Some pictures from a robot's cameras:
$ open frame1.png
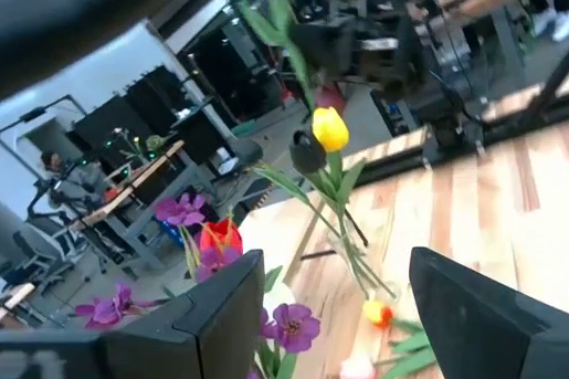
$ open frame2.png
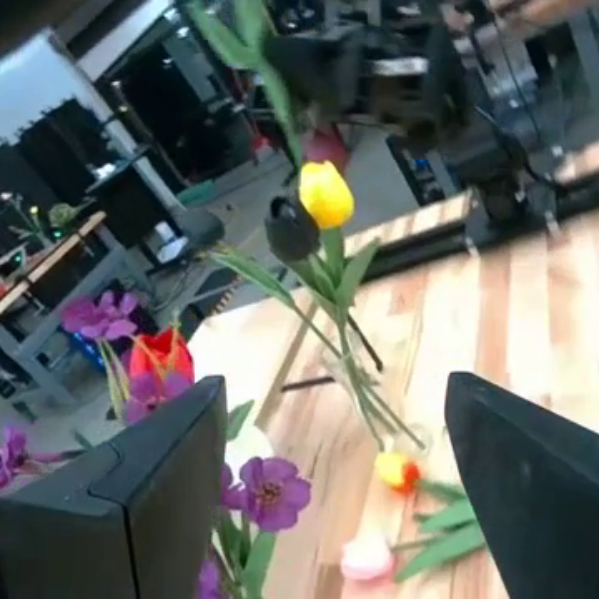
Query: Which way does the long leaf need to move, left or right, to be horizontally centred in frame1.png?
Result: Left
